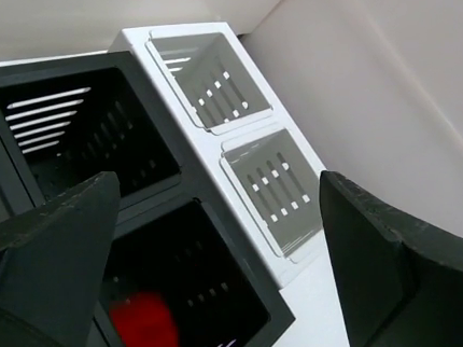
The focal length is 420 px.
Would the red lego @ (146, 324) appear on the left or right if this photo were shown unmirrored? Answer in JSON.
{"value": "left"}
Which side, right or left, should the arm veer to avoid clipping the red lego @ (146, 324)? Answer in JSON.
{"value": "right"}
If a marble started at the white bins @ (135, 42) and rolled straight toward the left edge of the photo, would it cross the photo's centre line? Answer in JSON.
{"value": "no"}
